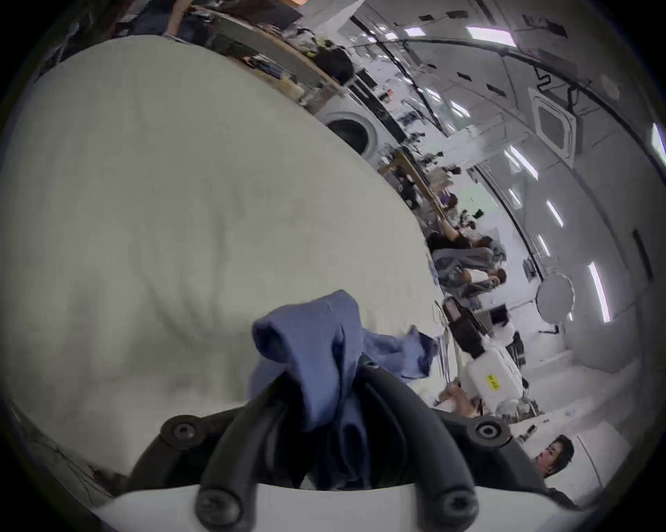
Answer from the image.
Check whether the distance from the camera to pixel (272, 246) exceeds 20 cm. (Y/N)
Y
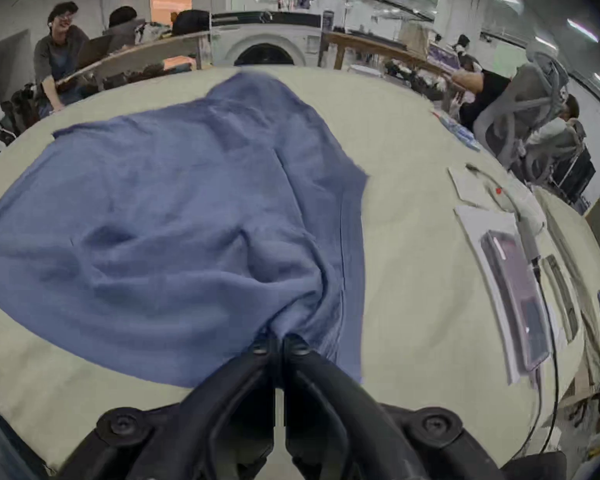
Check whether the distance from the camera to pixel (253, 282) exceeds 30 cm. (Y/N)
N
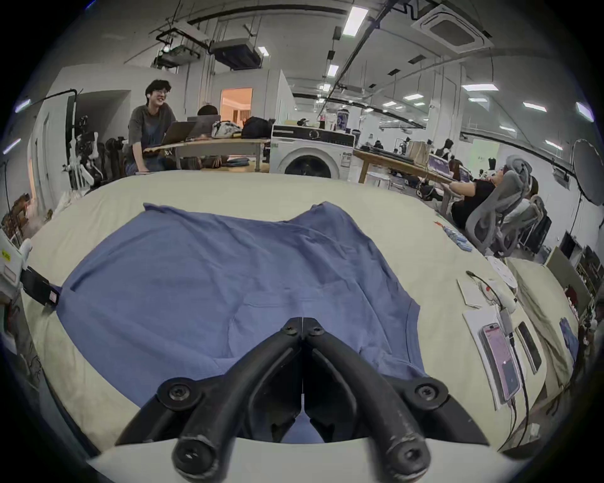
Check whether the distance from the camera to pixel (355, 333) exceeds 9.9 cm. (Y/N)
Y
